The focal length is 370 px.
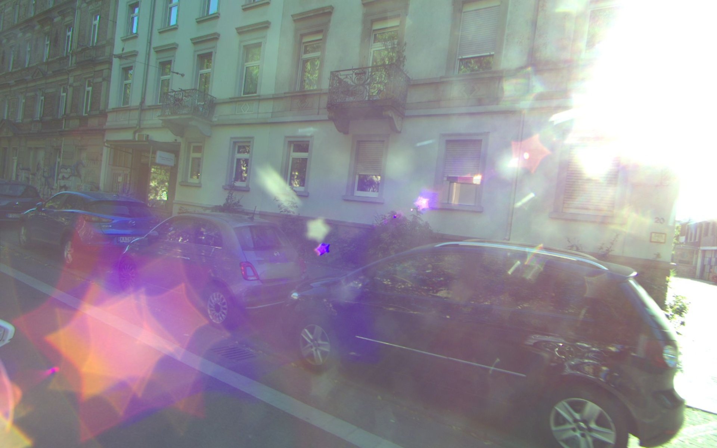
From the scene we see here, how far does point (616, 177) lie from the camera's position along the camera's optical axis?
8.18 meters

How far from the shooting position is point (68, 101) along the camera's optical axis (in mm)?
21803

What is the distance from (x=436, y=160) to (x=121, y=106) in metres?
17.6

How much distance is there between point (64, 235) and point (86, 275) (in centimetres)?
120

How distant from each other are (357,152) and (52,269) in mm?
8170

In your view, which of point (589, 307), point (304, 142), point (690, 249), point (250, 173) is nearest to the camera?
point (589, 307)

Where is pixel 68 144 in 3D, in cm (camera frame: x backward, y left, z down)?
(-2151, 1704, -502)

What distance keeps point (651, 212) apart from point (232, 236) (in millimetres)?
8317

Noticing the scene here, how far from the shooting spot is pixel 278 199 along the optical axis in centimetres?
1308

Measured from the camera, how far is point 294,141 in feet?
42.9

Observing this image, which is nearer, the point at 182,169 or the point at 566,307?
the point at 566,307

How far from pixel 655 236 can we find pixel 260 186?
11.7 meters

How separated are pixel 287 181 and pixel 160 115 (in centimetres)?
852

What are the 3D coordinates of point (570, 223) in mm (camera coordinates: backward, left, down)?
(-8462, -4817, -236)

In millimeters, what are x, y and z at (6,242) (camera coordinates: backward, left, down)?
(-9655, 9276, 204)

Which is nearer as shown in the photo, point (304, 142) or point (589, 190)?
point (589, 190)

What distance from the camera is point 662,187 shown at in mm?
7661

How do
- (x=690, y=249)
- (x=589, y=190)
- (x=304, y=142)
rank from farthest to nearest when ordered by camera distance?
(x=690, y=249) > (x=304, y=142) > (x=589, y=190)

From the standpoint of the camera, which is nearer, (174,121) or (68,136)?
(174,121)

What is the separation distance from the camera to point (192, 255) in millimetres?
5409

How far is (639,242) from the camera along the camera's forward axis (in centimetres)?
781

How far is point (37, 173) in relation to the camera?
81.3 feet

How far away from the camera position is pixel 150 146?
16.0m
